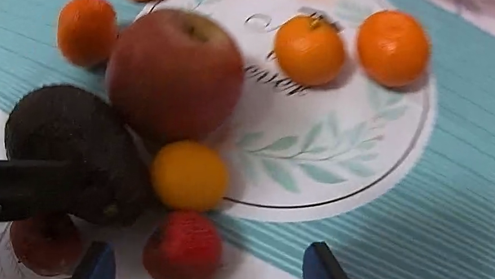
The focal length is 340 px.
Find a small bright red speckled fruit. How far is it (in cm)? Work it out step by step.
Location: (184, 250)
Opposite edges: (144, 249), (221, 249)
Apparent span = 221 - 144 = 77 px
Real span ≈ 3.2 cm
Distance = focal length * real span / apparent span = 340 * 3.2 / 77 = 14.1 cm
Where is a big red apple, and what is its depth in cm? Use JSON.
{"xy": [174, 69], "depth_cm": 13.9}
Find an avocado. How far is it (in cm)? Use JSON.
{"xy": [55, 122], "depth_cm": 13.1}
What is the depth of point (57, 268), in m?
0.14
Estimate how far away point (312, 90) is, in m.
0.19
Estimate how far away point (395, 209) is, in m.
0.15
